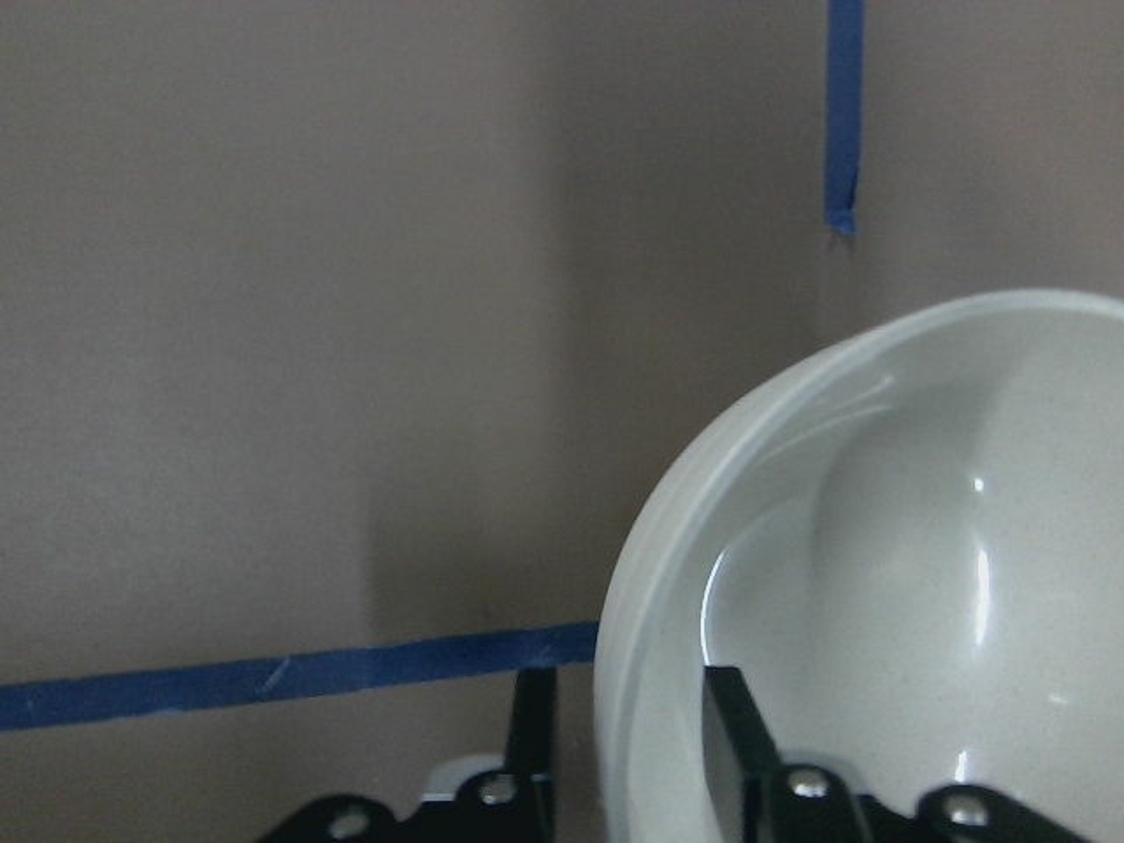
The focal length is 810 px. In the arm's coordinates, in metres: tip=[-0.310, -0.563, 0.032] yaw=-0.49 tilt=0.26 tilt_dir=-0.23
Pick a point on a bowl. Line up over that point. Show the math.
Bowl: pixel (914, 562)
Spot straight below the gripper: (580, 656)
Error right in the image ≈ 0.087 m
Error up in the image ≈ 0.018 m
Image right, in the arm's axes = (cos(yaw), sin(yaw)) = (cos(-0.49), sin(-0.49)) = (0.882, -0.471)
Image up, in the arm's axes = (-sin(yaw), cos(yaw)) = (0.471, 0.882)
Move = error right × image right + error up × image up = 0.087 × (0.882, -0.471) + 0.018 × (0.471, 0.882) = (0.085, -0.025) m
Target = tip + move = (-0.310, -0.563) + (0.085, -0.025) = (-0.225, -0.588) m
Distance to move = √(0.085² + (-0.025)²) = 0.089 m
Already lined up (within 0.02 m)? 0.089 ≥ 0.02, so no
